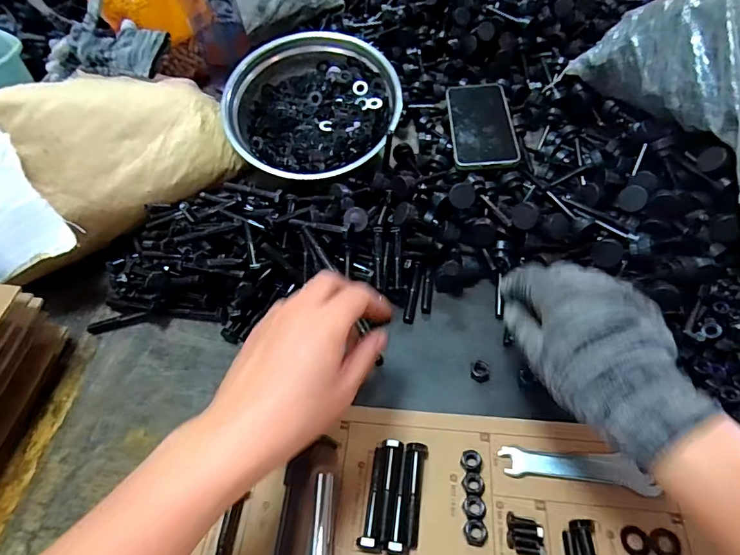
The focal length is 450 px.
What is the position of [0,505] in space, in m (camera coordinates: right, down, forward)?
(-0.302, 0.186, 0.368)

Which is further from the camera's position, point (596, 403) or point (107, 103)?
point (107, 103)

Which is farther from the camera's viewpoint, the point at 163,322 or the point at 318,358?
the point at 163,322

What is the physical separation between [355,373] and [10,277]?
36.3 cm

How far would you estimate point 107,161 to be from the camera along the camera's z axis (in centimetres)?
48.7

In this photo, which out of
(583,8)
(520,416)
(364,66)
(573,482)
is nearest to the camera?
(573,482)

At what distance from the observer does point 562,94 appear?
61.5 centimetres

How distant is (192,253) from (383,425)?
0.246 metres

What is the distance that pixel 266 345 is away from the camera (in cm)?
27.6

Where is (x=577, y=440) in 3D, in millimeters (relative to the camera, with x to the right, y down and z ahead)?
(163, 128, 355)

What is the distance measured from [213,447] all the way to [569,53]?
0.675m

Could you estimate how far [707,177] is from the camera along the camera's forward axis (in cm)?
45.3

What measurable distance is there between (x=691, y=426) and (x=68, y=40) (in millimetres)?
757

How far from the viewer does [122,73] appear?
1.945 feet

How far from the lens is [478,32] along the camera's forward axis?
0.677 meters

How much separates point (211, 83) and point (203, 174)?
0.837 ft

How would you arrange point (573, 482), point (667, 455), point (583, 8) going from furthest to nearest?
point (583, 8)
point (573, 482)
point (667, 455)

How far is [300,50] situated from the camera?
570mm

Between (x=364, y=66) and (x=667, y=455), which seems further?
(x=364, y=66)

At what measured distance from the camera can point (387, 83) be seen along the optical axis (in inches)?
22.51

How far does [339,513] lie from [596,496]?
19.4cm

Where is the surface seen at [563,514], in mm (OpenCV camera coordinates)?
(142, 174, 331)

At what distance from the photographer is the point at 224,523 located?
342 mm
